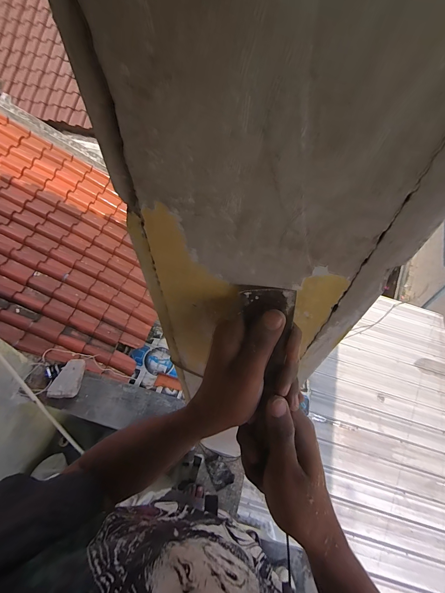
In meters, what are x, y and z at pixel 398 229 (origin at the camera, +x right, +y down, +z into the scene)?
(0.097, -0.037, 0.155)

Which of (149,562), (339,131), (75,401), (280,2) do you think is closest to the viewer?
(280,2)

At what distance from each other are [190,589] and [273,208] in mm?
339

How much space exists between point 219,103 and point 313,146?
48 millimetres

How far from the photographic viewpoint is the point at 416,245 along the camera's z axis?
161 millimetres

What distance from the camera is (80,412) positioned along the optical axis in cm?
149.5

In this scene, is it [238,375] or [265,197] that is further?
[238,375]

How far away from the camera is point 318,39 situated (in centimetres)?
10.3

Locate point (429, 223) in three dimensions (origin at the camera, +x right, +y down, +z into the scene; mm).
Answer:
(109, -38, 148)

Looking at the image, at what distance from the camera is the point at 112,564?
236mm

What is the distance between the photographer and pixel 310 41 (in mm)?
105

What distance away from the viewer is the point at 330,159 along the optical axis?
0.136 metres

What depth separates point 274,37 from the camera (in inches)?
4.20

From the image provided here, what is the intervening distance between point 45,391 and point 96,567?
1.506 metres

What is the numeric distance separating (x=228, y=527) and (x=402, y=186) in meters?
0.524

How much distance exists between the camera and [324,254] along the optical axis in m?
0.184

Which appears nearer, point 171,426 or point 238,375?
point 238,375

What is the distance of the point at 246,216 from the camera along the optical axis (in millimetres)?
177

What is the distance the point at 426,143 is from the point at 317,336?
0.181 metres

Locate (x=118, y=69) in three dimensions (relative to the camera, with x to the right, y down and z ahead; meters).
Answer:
(-0.047, -0.103, 0.129)

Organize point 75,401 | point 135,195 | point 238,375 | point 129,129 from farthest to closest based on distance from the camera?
point 75,401, point 238,375, point 135,195, point 129,129

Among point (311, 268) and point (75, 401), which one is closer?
point (311, 268)

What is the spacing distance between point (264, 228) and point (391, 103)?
3.39 inches
